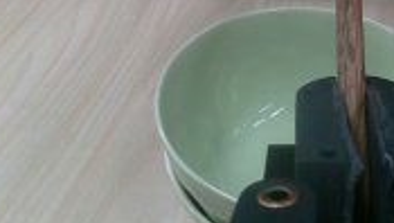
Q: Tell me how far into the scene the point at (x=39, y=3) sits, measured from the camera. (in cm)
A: 41.9 centimeters
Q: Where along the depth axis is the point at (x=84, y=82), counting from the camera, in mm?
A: 345 millimeters
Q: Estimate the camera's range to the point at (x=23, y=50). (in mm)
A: 377 millimeters
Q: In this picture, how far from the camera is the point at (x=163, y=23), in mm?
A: 380 millimeters
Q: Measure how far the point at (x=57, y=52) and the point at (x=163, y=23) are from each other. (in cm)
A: 7.6 centimeters
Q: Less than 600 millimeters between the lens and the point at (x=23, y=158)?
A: yep
